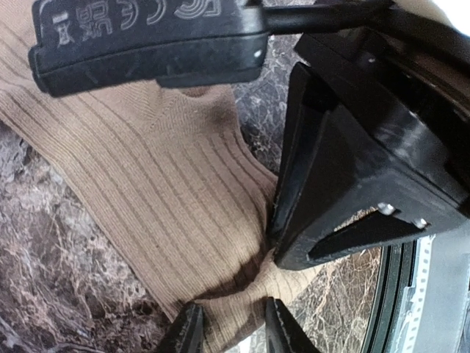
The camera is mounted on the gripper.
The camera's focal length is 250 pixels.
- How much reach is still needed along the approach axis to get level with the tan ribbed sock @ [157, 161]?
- 3.0 centimetres
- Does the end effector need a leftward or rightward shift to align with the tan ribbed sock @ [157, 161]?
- left
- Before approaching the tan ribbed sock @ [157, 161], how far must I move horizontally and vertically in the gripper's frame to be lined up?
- left 3.1 centimetres and up 5.3 centimetres
